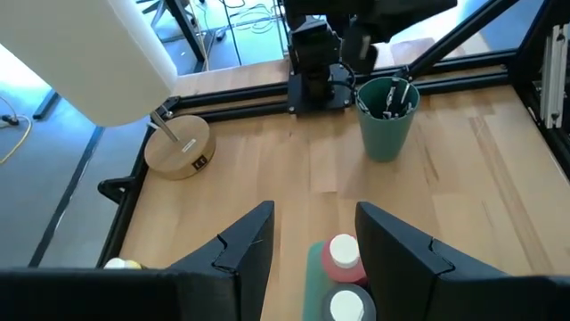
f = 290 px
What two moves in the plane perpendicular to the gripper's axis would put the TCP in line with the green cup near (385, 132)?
12.7 cm to the right / 4.3 cm down
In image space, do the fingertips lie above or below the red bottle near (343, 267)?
Above
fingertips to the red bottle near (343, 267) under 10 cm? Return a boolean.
False
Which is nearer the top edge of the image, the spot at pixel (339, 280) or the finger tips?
The finger tips
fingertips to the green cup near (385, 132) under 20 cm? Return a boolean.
False
